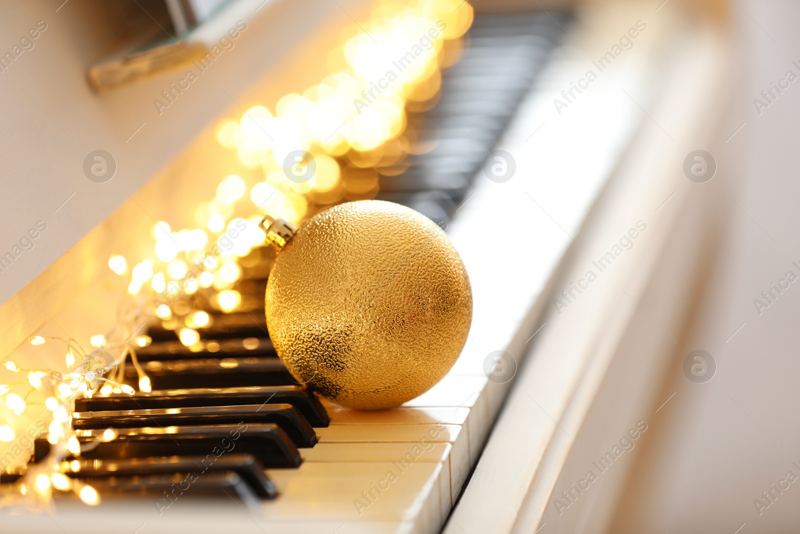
The piano key at (212,400) and the golden christmas bauble at (367,303) sit about 6.9 cm from each other.
Along the camera's viewing axis, the white piano key at (353,492) is 35.9 cm out.
The golden christmas bauble has a depth from the camera of 38.4 cm.
The distance of point (316,332) from the white piano key at (353,492) is about 6.0 cm.
From where the picture was taken, the piano key at (212,400) is about 40.3 cm away.
The camera is separated from point (316,332) by 38.9 cm.
A straight line from point (80,165) to point (392,411) would be 15.6 cm long.
